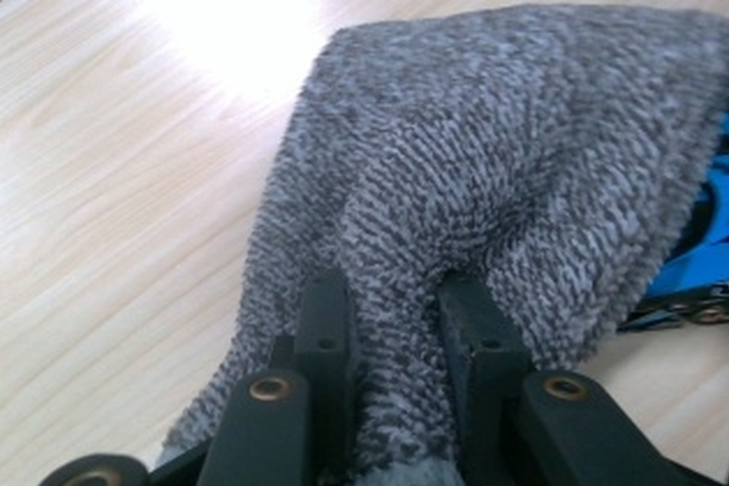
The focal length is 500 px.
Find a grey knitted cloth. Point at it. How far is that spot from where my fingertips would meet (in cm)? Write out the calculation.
Where the fingertips would meet: at (383, 311), depth ≈ 11.4 cm
Grey knitted cloth: at (501, 135), depth ≈ 9.6 cm
Forward = object depth - fingertip depth = 9.6 - 11.4 = -1.8 cm
Right of the fingertips ≈ 2.1 cm
Down from the fingertips ≈ -3.5 cm
Total distance = √(forward² + right² + down²) = √((-1.8)² + 2.1² + (-3.5)²) = 4.5 cm
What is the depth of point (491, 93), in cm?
9.8
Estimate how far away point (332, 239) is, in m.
0.106
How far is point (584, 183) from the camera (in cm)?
9.8
